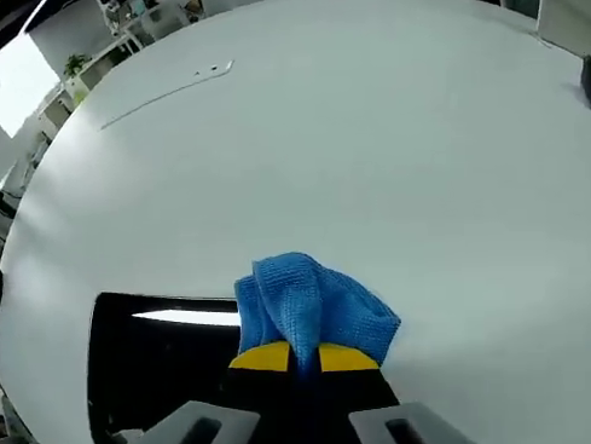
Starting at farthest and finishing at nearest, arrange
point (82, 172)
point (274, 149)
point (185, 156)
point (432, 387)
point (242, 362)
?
1. point (82, 172)
2. point (185, 156)
3. point (274, 149)
4. point (432, 387)
5. point (242, 362)

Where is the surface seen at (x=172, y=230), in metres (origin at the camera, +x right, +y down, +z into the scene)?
(-0.103, 0.007, 0.195)

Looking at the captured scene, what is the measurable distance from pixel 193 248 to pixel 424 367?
177 mm

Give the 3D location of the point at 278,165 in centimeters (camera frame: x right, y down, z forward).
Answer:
(-1.4, -4.6, 20.4)

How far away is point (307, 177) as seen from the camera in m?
0.191

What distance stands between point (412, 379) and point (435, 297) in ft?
0.166

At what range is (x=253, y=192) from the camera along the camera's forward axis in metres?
0.195

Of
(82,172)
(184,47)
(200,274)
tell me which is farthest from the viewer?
(184,47)

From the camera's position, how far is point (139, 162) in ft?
0.848

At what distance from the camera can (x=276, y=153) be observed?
8.30 inches

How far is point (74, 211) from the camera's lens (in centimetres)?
25.6

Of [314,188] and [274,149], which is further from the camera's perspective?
[274,149]

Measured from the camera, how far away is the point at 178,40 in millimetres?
564

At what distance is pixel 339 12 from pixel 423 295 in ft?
1.845

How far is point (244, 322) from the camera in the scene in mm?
120

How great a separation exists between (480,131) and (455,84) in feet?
0.281

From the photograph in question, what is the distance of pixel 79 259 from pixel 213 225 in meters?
0.189

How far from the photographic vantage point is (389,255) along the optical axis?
0.150 metres

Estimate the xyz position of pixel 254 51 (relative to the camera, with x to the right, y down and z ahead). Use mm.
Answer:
(-65, -280, 345)

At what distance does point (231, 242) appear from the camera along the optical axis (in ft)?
0.582

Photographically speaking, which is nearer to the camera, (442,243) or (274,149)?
(442,243)

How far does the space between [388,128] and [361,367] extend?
0.188 metres
